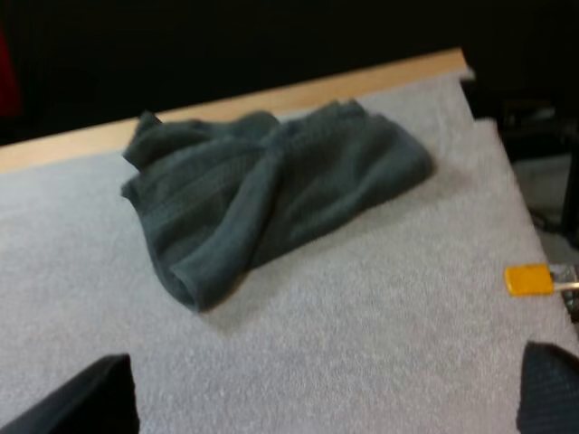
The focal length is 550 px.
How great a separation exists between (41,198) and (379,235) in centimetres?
33.4

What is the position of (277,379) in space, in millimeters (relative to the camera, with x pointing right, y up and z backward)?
(-13, -110, -395)

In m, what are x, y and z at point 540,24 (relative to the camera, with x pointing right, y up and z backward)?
(0.284, 0.233, -0.644)

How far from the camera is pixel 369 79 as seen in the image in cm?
52.3

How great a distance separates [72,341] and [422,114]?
0.350 m

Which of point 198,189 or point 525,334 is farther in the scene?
point 198,189

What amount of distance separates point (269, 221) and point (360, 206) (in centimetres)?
7.4

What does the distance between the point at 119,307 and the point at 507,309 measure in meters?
0.301

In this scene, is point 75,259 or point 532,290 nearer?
point 532,290

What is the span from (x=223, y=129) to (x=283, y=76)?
21.4 cm

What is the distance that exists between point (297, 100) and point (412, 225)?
18.0cm

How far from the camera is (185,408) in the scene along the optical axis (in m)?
0.402

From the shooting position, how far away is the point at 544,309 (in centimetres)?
37.8

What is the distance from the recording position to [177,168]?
463 mm

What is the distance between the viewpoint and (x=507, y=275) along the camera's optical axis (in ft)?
1.295

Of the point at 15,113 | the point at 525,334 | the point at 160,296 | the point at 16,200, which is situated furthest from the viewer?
the point at 15,113

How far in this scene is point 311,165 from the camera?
1.498ft

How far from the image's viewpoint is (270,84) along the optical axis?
67.5cm

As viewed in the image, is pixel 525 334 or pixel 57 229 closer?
pixel 525 334

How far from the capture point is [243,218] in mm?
438

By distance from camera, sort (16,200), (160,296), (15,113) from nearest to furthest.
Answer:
(160,296), (16,200), (15,113)

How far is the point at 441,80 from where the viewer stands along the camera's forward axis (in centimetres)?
49.8

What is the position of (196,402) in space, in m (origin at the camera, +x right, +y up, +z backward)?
(-0.072, -0.129, -0.402)
